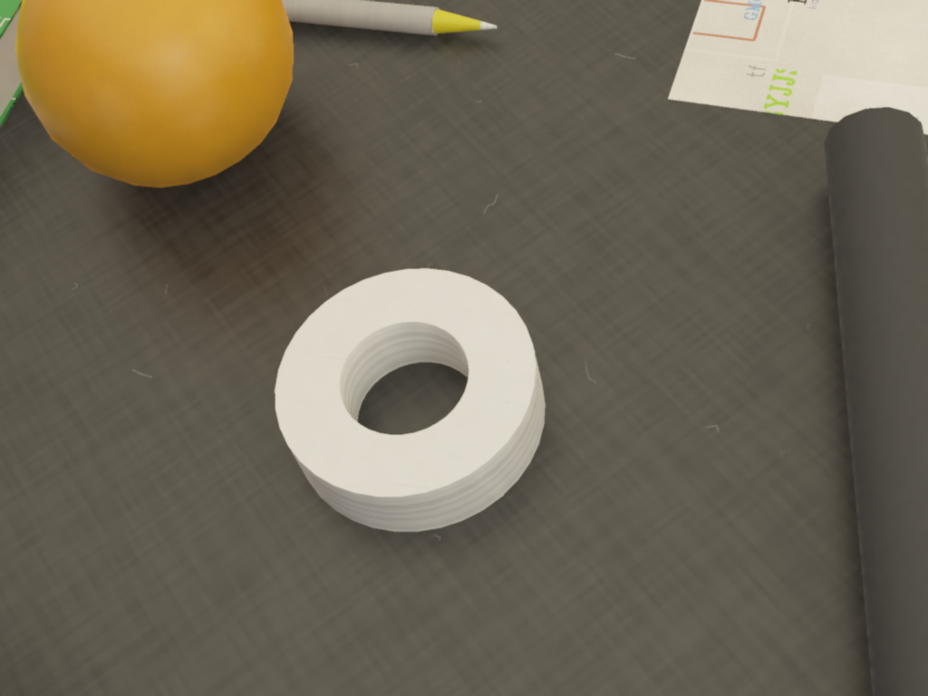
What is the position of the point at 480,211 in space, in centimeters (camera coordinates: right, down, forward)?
(0.5, -3.8, 37.9)

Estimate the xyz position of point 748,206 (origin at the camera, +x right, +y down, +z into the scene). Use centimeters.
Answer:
(7.6, -3.8, 36.5)

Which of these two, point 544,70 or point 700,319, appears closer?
point 700,319

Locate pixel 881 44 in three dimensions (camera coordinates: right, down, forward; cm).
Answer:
(11.8, -8.6, 38.7)

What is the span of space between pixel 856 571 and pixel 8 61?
0.974 ft

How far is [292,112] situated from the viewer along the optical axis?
1.350ft

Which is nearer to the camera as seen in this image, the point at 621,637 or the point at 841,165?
the point at 621,637

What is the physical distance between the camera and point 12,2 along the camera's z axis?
0.429 metres

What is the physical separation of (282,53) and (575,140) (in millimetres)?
85

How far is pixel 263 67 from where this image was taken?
366 mm

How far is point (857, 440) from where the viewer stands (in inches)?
11.93

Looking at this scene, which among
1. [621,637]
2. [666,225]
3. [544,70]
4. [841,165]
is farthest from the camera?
[544,70]

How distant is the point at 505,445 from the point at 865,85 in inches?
6.02

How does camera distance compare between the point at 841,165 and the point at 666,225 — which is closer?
the point at 841,165

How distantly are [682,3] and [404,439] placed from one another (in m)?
0.171

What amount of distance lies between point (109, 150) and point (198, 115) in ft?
0.088

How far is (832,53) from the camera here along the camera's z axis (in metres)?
0.388

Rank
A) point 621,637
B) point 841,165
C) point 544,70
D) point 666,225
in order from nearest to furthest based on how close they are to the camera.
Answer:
point 621,637 < point 841,165 < point 666,225 < point 544,70

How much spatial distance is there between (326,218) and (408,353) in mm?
57

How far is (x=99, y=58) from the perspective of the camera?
349mm

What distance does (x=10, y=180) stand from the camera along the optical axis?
41.6cm

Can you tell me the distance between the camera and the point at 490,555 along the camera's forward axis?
32.3cm

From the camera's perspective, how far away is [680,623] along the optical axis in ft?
1.005
